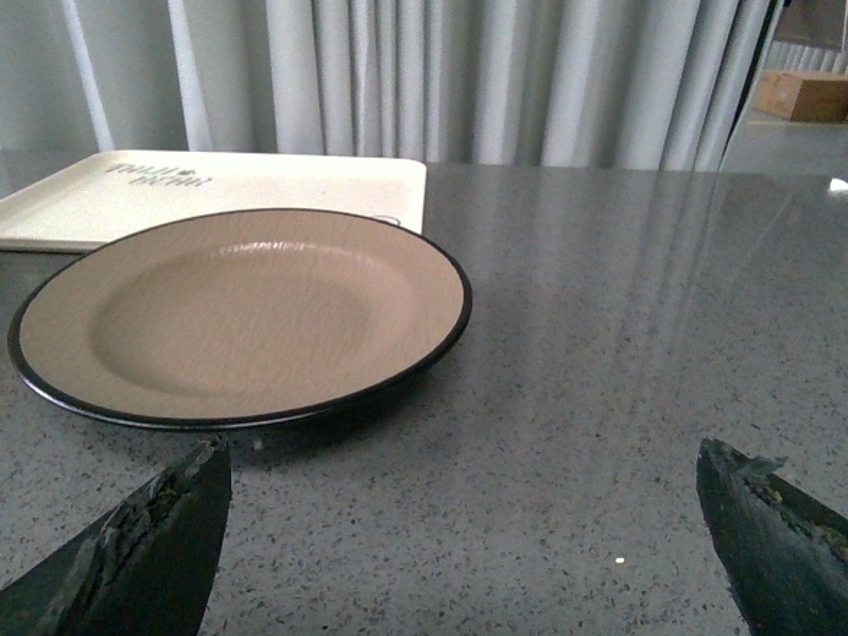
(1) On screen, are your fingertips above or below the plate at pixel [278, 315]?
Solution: below
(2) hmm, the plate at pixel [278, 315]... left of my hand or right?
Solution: left
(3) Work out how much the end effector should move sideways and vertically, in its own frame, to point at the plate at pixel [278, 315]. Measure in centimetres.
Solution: 8.3 left, then 9.4 down
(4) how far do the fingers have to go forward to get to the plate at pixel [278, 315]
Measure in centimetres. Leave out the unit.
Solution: 21.8
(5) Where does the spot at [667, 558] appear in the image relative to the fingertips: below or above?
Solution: below
